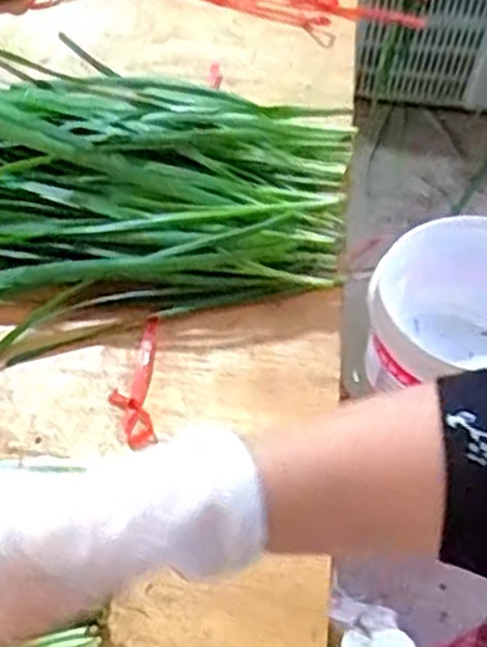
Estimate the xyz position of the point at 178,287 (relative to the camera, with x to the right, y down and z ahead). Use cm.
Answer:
(-4.0, -2.1, 48.3)

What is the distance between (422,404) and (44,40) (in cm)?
48.5

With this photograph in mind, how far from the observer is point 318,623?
1.239 feet

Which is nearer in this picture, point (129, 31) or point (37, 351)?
point (37, 351)

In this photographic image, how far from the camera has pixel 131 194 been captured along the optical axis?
1.593 ft

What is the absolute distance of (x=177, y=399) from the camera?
1.494 feet

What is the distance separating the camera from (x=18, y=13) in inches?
26.48

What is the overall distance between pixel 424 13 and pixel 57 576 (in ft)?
4.095

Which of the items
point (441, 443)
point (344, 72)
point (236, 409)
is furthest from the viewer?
point (344, 72)

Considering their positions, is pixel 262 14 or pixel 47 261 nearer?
pixel 47 261

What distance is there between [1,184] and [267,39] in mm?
264

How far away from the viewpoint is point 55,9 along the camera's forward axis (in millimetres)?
672

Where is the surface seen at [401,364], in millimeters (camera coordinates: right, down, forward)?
(185, 51, 974)

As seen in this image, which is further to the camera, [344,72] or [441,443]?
[344,72]

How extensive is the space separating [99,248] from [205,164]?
0.271 feet

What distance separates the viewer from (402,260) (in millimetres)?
1110

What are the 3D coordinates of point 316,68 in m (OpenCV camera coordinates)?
(0.054, -0.192, 0.640)

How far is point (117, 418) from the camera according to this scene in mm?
444

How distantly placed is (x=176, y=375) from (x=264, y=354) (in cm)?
5.4

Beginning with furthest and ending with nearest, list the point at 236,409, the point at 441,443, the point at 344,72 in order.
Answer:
the point at 344,72
the point at 236,409
the point at 441,443

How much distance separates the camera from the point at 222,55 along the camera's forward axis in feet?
2.068

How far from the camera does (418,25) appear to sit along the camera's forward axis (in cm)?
135.0

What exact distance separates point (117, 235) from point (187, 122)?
0.091m
